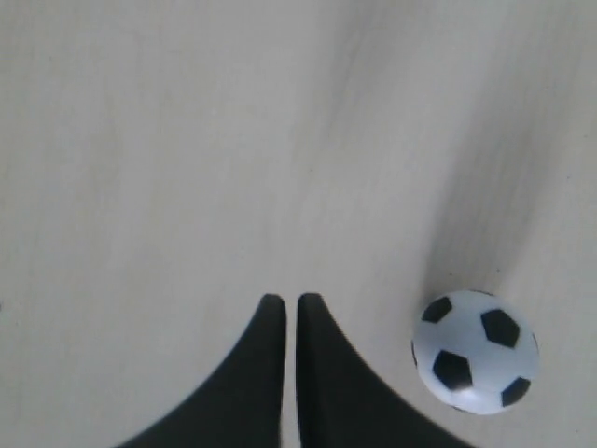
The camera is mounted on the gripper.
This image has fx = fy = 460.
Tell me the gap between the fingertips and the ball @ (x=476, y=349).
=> 5.0 cm
